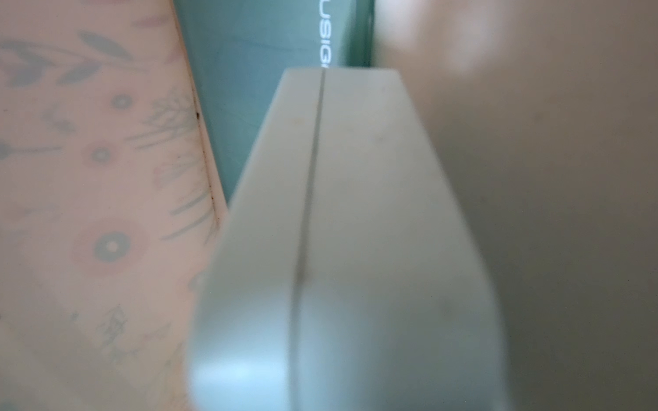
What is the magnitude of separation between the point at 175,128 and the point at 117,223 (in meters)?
0.05

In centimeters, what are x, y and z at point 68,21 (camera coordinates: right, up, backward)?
(-9.1, 6.1, -10.1)

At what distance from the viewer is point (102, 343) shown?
0.473ft

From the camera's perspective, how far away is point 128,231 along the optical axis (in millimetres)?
139

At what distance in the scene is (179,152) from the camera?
14.4 centimetres

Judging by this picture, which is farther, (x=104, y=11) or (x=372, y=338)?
(x=104, y=11)

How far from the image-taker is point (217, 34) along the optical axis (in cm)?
9.4

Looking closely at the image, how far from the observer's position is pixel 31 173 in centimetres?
10.7

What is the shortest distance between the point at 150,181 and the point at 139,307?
0.06m

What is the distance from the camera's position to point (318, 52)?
0.08 m

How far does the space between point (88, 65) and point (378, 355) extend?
138 mm

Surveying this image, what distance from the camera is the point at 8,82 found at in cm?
9.6

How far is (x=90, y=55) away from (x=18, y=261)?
76 millimetres

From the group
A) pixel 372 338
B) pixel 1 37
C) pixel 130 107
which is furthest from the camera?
pixel 130 107

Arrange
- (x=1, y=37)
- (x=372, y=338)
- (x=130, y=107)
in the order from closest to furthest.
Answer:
(x=372, y=338), (x=1, y=37), (x=130, y=107)

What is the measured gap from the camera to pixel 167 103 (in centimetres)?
13.3

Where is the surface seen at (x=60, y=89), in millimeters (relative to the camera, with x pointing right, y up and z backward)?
(-97, 39, -105)

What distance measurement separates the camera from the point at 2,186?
0.10m

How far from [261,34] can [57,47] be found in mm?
76

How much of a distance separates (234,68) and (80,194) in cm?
8.1

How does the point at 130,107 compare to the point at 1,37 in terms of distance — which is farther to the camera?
the point at 130,107

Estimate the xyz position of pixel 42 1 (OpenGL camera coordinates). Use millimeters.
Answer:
(-95, 63, -95)
